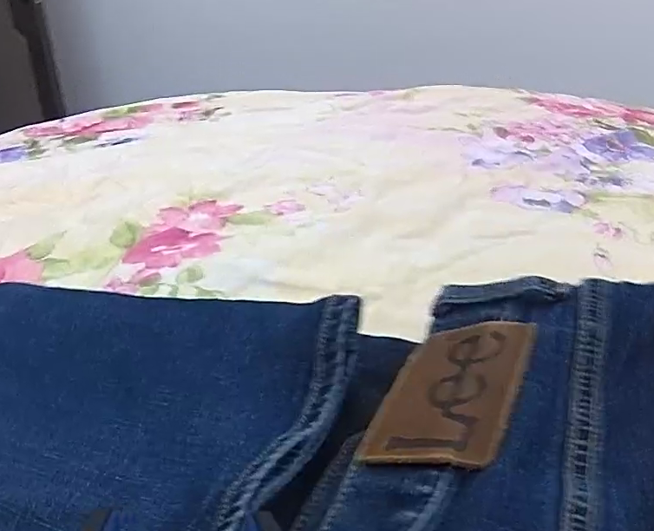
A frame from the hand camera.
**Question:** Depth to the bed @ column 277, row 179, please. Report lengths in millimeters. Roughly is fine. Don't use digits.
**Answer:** six hundred twenty-seven millimetres

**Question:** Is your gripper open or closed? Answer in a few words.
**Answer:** It looks open.

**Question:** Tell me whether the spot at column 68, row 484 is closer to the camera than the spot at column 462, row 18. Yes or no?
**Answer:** yes

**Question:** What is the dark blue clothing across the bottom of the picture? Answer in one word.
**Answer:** Jeans

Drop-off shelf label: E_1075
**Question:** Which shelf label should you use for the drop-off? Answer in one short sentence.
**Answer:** The drop-off shelf label is E_1075.

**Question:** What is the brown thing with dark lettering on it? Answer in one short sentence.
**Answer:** It is a brand patch that reads Lee.

